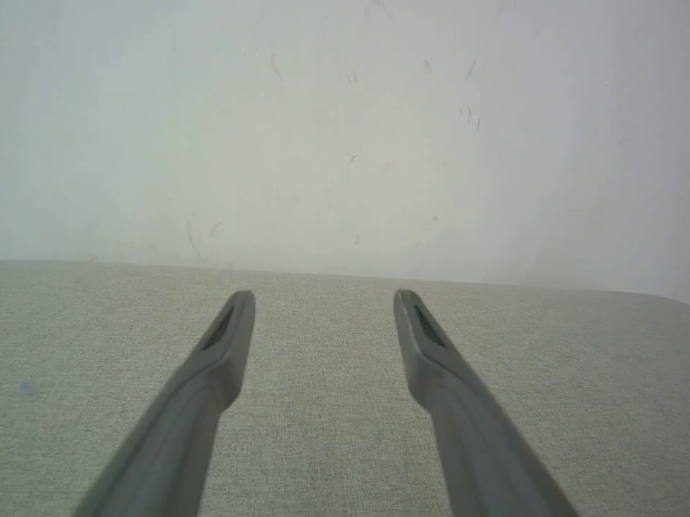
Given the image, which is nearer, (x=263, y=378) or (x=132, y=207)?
(x=263, y=378)

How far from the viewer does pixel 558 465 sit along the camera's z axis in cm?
22.6

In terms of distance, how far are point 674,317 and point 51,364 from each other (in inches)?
28.00

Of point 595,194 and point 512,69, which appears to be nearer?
point 512,69

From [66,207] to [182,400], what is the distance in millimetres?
616

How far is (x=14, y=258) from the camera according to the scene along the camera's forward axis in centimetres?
55.2

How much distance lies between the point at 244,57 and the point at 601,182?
0.611 meters

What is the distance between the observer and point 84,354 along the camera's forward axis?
0.860ft

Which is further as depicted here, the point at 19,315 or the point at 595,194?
the point at 595,194

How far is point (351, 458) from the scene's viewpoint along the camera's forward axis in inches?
8.33

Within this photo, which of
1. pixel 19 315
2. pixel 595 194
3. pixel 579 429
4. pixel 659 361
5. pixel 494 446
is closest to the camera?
pixel 494 446

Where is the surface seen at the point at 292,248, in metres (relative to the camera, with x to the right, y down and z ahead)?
(-0.090, -0.016, 0.602)

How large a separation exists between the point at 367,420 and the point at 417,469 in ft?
0.146

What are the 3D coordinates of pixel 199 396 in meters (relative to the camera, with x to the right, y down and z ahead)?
(-0.030, 0.028, 0.070)

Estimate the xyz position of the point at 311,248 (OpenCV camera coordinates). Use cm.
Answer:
(-5.8, -1.6, 60.5)

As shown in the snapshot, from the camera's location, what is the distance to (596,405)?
0.283m

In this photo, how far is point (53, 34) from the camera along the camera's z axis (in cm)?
42.5

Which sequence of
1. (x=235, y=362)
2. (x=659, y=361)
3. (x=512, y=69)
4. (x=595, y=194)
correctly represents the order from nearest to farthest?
(x=235, y=362)
(x=659, y=361)
(x=512, y=69)
(x=595, y=194)

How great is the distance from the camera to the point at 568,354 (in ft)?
1.139

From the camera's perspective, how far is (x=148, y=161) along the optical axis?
511 millimetres

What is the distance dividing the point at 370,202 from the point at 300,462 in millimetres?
436

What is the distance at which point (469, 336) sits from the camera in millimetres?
353

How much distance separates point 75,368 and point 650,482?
414 mm
